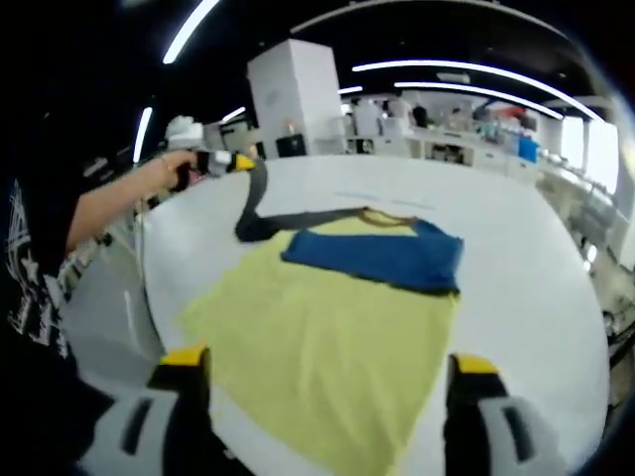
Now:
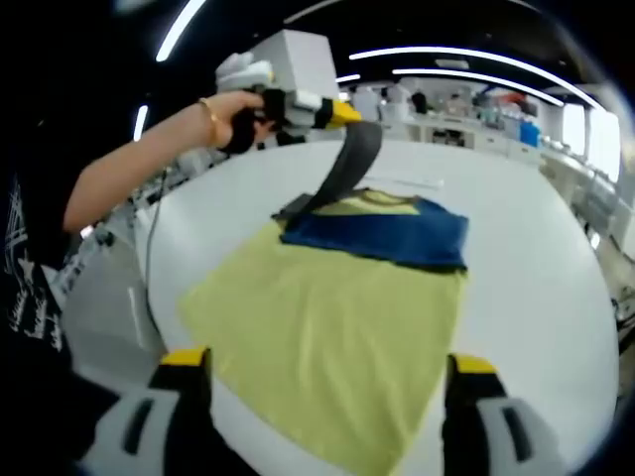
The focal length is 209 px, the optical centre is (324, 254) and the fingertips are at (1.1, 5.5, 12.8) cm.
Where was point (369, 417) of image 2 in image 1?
[364, 428]
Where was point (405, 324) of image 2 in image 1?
[399, 345]
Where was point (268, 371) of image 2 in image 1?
[268, 383]
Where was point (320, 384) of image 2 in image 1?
[318, 397]
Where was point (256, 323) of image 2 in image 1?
[257, 339]
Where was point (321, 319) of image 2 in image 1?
[320, 337]
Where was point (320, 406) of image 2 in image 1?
[318, 416]
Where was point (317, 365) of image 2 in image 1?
[316, 379]
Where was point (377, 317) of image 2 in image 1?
[373, 337]
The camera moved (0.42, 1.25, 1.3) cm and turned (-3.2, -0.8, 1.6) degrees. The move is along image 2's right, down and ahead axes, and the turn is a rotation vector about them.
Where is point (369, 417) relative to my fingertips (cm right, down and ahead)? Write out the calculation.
Same point in image 1: (364, 428)
Lens distortion: too large to triangulate
Estimated depth: about 12.9 cm
Right of the camera: about 3.7 cm
Down from the camera: about 13.2 cm
Offset = (right, down, depth) - fingertips = (3.7, 13.2, 12.9) - (1.1, 5.5, 12.8) = (2.6, 7.7, 0.1) cm
Would the fingertips close on that exact spot? no
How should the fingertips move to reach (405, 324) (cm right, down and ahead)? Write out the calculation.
Same point in image 1: (399, 345)
Lens distortion: too large to triangulate
Estimated depth: about 18.9 cm
Right of the camera: about 8.0 cm
Down from the camera: about 7.0 cm
Offset = (right, down, depth) - fingertips = (8.0, 7.0, 18.9) - (1.1, 5.5, 12.8) = (6.9, 1.5, 6.1) cm
Would the fingertips close on that exact spot? no
